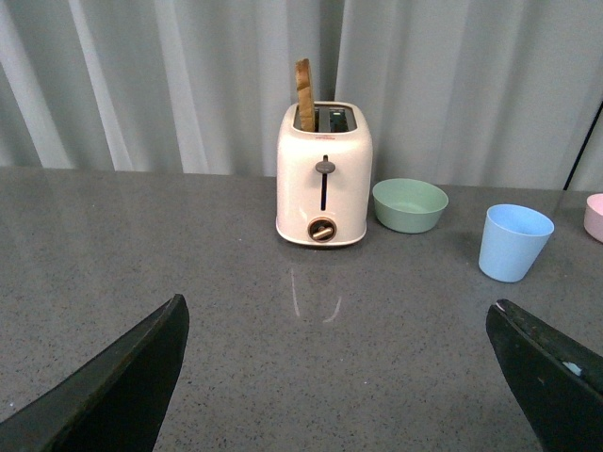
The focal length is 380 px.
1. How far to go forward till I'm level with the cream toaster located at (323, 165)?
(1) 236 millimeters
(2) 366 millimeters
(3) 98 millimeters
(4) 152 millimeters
(2)
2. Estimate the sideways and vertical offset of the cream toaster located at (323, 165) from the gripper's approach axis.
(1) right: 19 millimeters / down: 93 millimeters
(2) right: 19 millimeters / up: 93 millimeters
(1)
